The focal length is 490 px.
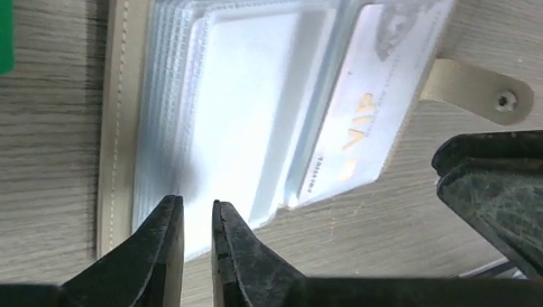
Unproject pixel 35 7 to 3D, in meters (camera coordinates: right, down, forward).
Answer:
(-0.055, -0.035, 0.107)

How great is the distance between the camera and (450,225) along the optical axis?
0.40 meters

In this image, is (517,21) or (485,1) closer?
(485,1)

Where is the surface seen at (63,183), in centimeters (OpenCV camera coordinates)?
(-6.3, 0.9, 13.9)

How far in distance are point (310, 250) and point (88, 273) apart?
0.20 metres

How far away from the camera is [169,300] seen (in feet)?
0.32

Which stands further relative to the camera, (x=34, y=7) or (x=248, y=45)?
(x=248, y=45)

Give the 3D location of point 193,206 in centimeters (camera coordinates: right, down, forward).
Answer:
(-2.7, 1.8, 16.6)

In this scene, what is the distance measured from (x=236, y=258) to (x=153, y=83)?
0.210ft

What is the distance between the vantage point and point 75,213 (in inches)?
5.86

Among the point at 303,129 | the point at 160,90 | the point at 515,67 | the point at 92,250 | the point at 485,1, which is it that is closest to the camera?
the point at 160,90

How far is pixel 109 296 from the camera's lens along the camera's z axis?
72 mm

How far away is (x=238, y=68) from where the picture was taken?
144 mm

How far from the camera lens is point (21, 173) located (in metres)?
0.13

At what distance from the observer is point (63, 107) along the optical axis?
126 millimetres

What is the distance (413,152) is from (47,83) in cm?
21.4

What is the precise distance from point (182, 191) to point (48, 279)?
0.182 ft

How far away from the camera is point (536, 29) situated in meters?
0.29

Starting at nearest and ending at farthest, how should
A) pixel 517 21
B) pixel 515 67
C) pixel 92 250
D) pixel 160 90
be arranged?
1. pixel 160 90
2. pixel 92 250
3. pixel 517 21
4. pixel 515 67

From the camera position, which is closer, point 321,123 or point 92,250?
point 92,250

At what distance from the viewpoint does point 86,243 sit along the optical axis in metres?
0.16

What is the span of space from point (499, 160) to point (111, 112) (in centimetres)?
10.7

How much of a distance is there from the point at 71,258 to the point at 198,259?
0.06 metres
